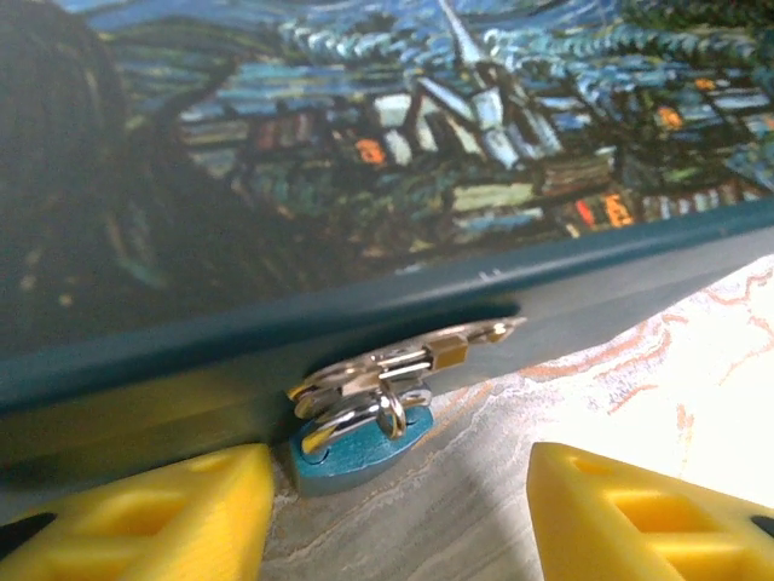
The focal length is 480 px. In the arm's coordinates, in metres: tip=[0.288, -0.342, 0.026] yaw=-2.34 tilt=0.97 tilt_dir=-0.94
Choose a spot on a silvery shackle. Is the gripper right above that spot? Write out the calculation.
Silvery shackle: at (345, 413)
Where the gripper would land: (384, 472)
Error right in the image ≈ -0.013 m
Error up in the image ≈ 0.004 m
Image right, in the arm's axes = (cos(yaw), sin(yaw)) = (cos(-2.34), sin(-2.34)) = (-0.696, -0.718)
Image up, in the arm's axes = (-sin(yaw), cos(yaw)) = (0.718, -0.696)
Move = error right · image right + error up · image up = -0.013 · (-0.696, -0.718) + 0.004 · (0.718, -0.696) = (0.012, 0.007) m
New position = tip + move = (0.288, -0.342) + (0.012, 0.007) = (0.300, -0.335) m
Distance to move = √(0.012² + 0.007²) = 0.014 m
Lined up (within 0.02 m)? 0.014 < 0.02, so yes
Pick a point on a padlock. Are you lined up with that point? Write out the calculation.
Padlock: at (359, 447)
Where the gripper would land: (384, 472)
Error right in the image ≈ -0.008 m
Error up in the image ≈ 0.002 m
Image right, in the arm's axes = (cos(yaw), sin(yaw)) = (cos(-2.34), sin(-2.34)) = (-0.696, -0.718)
Image up, in the arm's axes = (-sin(yaw), cos(yaw)) = (0.718, -0.696)
Move = error right · image right + error up · image up = -0.008 · (-0.696, -0.718) + 0.002 · (0.718, -0.696) = (0.007, 0.004) m
New position = tip + move = (0.288, -0.342) + (0.007, 0.004) = (0.295, -0.338) m
Distance to move = √(0.007² + 0.004²) = 0.008 m
Lined up (within 0.02 m)? 0.008 < 0.02, so yes
